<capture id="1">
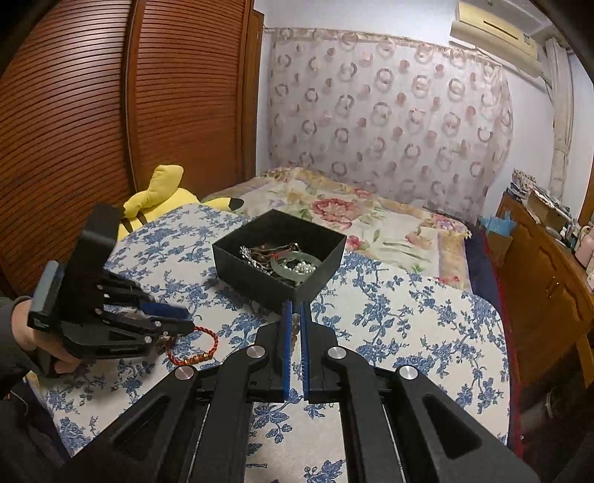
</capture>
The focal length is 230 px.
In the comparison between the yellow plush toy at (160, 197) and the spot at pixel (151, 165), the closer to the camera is the yellow plush toy at (160, 197).
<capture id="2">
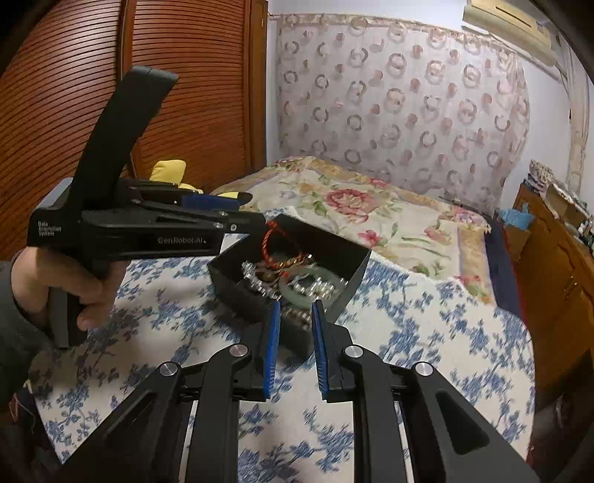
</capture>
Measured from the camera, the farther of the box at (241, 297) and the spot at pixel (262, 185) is the spot at pixel (262, 185).
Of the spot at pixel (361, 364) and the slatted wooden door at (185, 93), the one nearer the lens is the spot at pixel (361, 364).
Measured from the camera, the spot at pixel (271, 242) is 30 cm away.
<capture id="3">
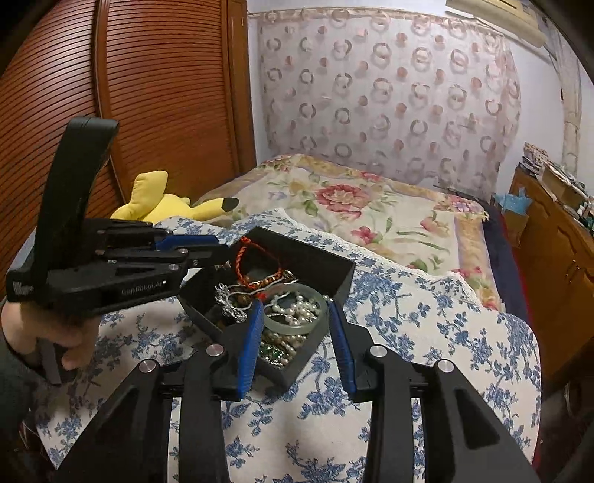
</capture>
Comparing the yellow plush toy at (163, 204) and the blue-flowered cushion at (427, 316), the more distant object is the yellow plush toy.
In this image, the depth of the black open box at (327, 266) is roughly 23 cm.
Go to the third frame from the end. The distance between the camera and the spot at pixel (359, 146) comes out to 184 cm.
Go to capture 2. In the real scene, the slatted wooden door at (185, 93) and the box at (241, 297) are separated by 99 cm, point to point.
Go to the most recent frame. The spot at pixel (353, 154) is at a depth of 185 cm.
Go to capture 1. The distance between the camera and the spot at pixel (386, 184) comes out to 191 cm.
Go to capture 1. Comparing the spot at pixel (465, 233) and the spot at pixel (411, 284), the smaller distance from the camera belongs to the spot at pixel (411, 284).
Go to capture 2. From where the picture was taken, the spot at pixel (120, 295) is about 25 cm away.
